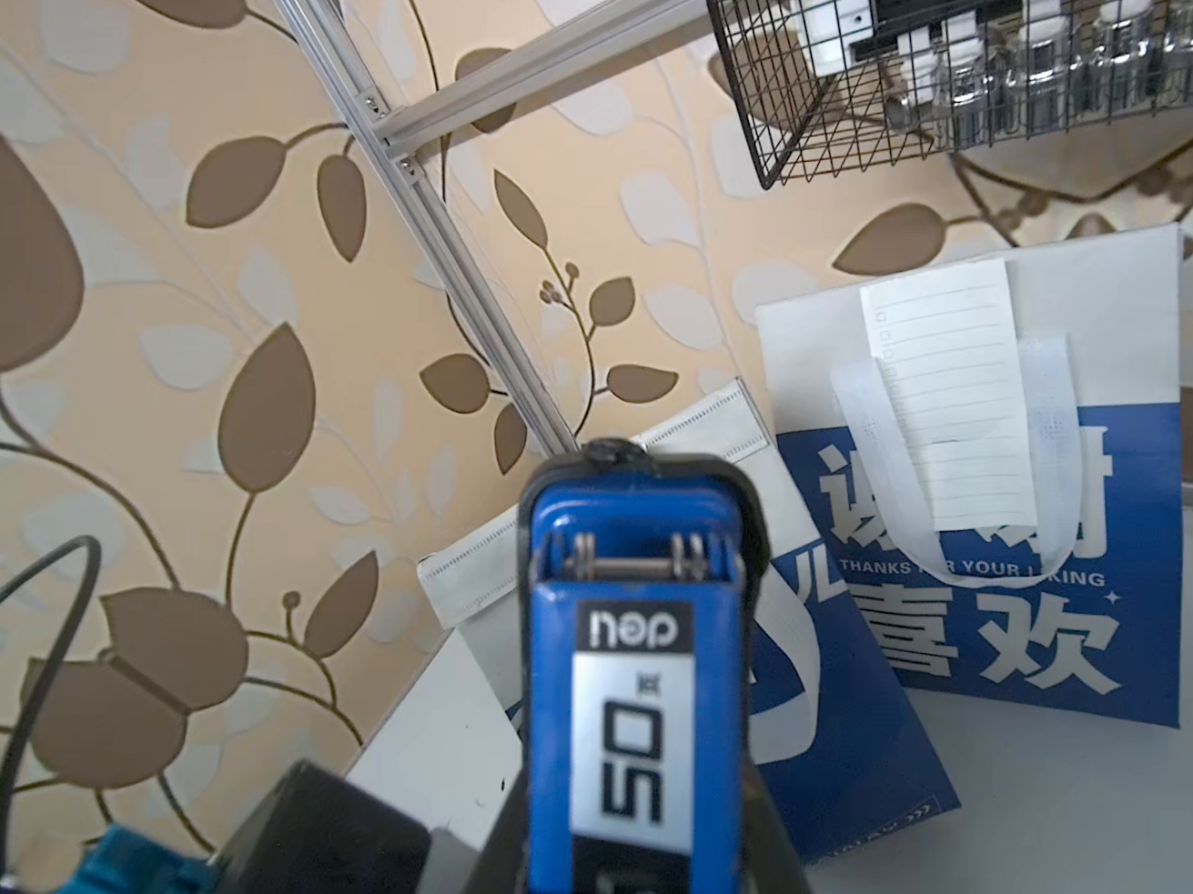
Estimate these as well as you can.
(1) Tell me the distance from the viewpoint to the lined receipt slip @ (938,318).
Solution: About 32.7 centimeters from the camera.
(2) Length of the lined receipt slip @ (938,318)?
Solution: Probably 13.7 centimeters.
